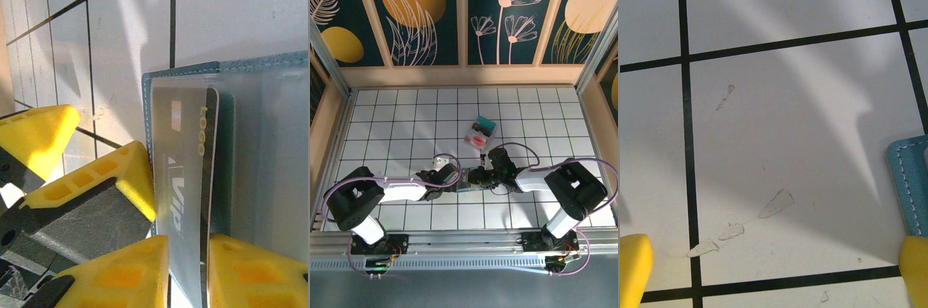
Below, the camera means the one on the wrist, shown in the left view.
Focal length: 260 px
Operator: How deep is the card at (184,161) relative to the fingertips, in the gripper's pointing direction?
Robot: 0.7 in
